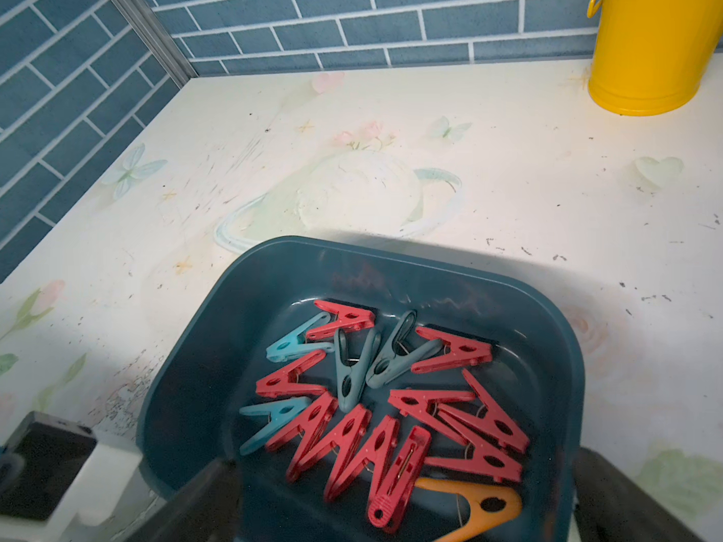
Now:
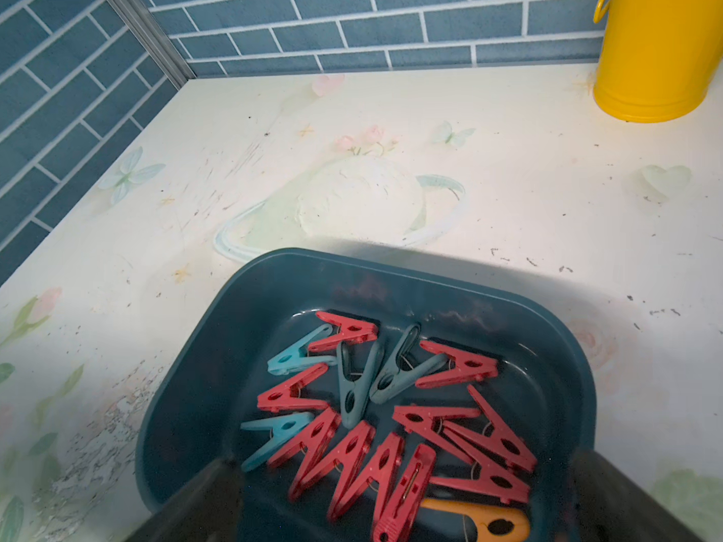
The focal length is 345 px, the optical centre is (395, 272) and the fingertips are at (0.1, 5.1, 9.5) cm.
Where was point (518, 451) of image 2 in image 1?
[511, 432]
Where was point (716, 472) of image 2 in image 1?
[705, 452]
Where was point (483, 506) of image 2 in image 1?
[476, 485]
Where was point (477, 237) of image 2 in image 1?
[473, 228]
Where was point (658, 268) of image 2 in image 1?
[650, 256]
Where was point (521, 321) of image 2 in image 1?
[515, 307]
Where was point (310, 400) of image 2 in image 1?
[308, 385]
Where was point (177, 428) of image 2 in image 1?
[176, 414]
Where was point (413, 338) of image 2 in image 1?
[409, 325]
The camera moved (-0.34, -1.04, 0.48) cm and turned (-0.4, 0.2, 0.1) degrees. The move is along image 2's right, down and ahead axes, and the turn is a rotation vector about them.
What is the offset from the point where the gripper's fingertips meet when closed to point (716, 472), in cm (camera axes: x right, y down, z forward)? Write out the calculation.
Match in image 1: (705, 452)
Lens distortion: small
Corrected for the turn = (705, 452) rotated by (0.4, -0.2, -0.1) degrees = (702, 448)
Shift in y = 448 - 472 = -24 px
Pixels from centre = 448 - 272 = 176 px
Depth = (focal length * move down - pixels from centre * move ahead) / shift = (345 * (-1.04) - 176 * 0.48) / (-24) = (-358.8 - 84.48) / (-24) = -443.28 / (-24) = 18.5 cm
Right of the camera ≈ 17.3 cm
Down from the camera ≈ 10.1 cm
From the fingertips = (right, down, depth) - fingertips = (17.3, 10.1, 18.5) - (0.1, 5.1, 9.5) = (17.2, 5.0, 9.0) cm
If I closed now, would that point be between the fingertips? no
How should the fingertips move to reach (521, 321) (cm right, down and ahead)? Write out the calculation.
Match in image 1: (515, 307)
Lens distortion: small, but non-square pixels can throw off triangulation
Depth ≈ 20.1 cm
Right of the camera ≈ 7.3 cm
Down from the camera ≈ 2.6 cm
From the fingertips = (right, down, depth) - fingertips = (7.3, 2.6, 20.1) - (0.1, 5.1, 9.5) = (7.2, -2.5, 10.6) cm
If I closed now, would that point be between the fingertips? no
